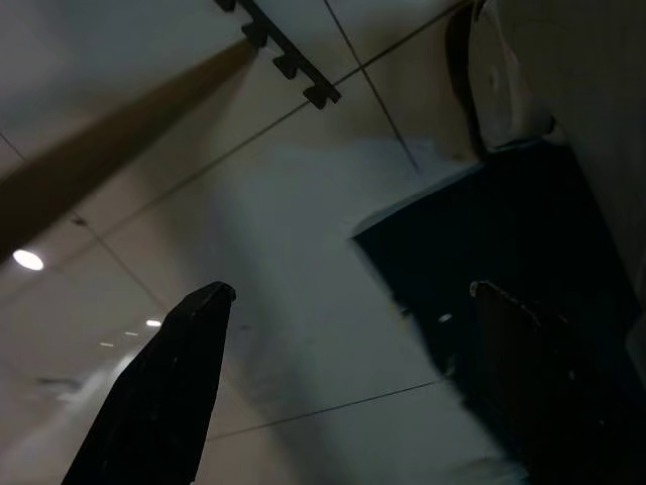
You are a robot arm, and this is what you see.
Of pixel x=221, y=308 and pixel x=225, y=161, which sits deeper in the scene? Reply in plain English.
Pixel x=225, y=161 lies farther out.
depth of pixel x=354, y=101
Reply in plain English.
Pixel x=354, y=101 sits about 56.8 cm away.
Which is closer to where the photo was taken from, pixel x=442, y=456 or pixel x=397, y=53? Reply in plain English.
Pixel x=397, y=53, by the look of it.
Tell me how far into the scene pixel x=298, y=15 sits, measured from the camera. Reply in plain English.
I'd estimate 51.1 cm.
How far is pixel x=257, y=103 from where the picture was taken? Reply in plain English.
The depth is 57.8 cm.
